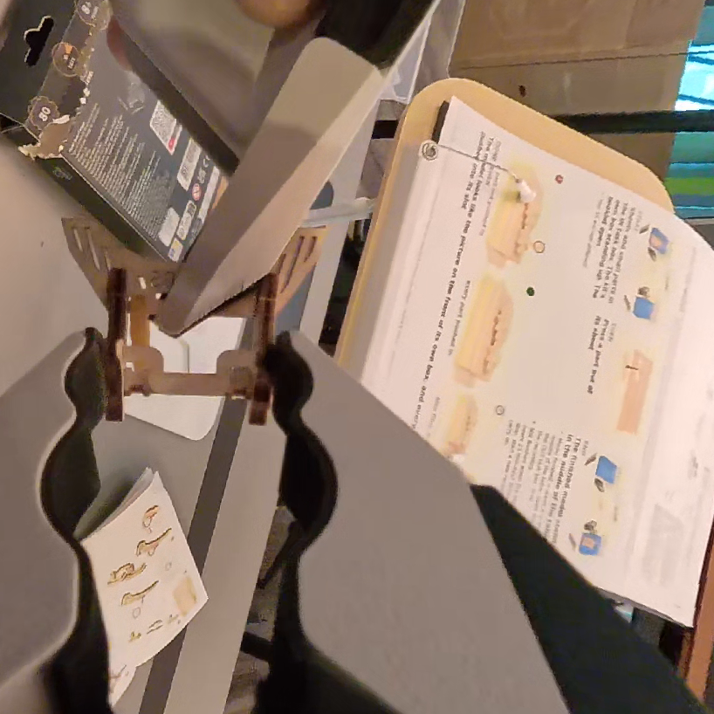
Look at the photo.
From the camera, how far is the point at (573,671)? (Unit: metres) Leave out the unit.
0.074
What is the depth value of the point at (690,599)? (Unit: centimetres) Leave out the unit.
68.0
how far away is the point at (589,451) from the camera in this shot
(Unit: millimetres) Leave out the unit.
541
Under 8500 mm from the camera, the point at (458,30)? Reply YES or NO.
YES
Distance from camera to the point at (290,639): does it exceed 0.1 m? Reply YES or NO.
NO
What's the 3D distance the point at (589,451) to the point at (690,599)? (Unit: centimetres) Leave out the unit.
23.4
